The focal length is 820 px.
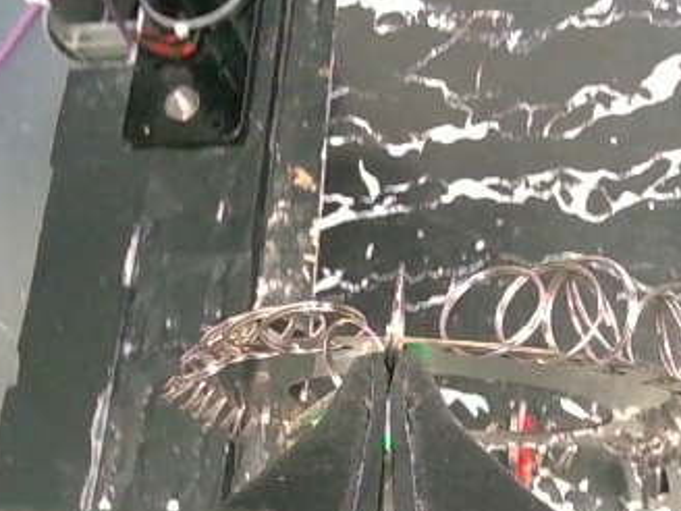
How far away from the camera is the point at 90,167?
459mm

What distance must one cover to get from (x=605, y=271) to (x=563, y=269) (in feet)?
0.063

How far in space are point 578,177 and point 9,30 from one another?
35.5 centimetres

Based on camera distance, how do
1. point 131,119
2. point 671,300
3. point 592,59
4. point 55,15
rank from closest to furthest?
point 671,300
point 592,59
point 131,119
point 55,15

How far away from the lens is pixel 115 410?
1.317 feet

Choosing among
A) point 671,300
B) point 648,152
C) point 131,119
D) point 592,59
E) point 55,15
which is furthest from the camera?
point 55,15

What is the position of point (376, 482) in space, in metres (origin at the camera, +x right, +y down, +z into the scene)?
(0.004, 0.025, 0.089)

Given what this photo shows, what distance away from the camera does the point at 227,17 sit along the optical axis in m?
0.463

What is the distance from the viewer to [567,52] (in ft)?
1.382

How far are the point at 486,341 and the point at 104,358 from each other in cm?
18.9

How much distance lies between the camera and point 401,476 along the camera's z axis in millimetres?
89

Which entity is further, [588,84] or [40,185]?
[40,185]

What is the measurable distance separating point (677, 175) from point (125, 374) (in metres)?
0.286

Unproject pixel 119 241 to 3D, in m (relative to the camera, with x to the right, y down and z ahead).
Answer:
(-0.115, -0.007, 0.437)

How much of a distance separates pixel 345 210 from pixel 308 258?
32 mm

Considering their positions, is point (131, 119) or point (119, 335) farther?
point (131, 119)

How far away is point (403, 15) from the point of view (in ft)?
1.486

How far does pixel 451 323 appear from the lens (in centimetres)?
38.0

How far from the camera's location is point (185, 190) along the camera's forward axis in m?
0.442

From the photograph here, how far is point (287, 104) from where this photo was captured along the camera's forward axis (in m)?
0.465

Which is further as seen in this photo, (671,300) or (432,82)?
(432,82)

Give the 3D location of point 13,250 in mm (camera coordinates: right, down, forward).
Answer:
(-175, -3, 449)

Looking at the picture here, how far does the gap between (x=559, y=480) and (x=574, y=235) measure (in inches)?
4.53
